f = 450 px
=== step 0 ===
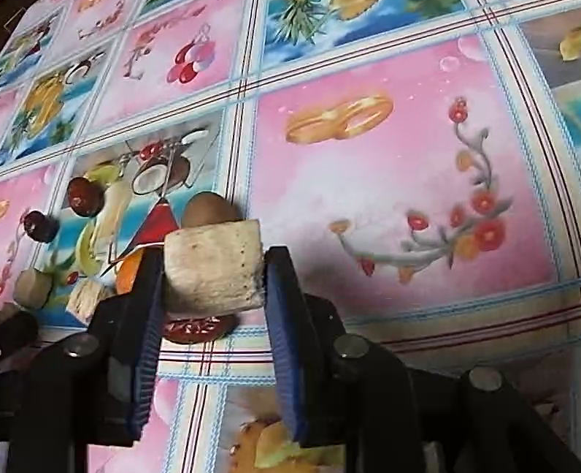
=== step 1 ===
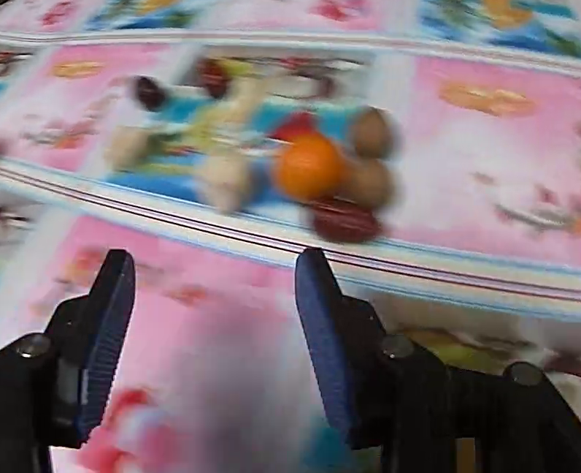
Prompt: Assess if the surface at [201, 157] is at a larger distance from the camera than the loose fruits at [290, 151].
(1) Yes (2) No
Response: 1

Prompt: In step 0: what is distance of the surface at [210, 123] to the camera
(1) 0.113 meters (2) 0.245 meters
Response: 2

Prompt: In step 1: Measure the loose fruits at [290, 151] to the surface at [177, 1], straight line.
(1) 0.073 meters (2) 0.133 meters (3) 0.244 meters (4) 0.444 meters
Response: 3

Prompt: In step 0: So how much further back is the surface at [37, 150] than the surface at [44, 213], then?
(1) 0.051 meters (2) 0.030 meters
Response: 1

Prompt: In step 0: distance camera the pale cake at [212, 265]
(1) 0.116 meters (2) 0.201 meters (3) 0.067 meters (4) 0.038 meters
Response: 1

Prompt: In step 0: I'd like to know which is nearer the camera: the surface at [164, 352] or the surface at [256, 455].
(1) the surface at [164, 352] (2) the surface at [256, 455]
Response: 2

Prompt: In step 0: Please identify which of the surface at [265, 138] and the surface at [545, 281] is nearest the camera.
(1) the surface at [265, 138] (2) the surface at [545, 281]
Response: 2

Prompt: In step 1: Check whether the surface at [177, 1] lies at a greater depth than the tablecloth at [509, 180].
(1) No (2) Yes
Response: 2

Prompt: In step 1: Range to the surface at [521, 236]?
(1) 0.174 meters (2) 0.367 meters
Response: 1

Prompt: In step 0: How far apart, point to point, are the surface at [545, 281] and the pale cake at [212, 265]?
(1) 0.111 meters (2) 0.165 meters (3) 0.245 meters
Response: 1

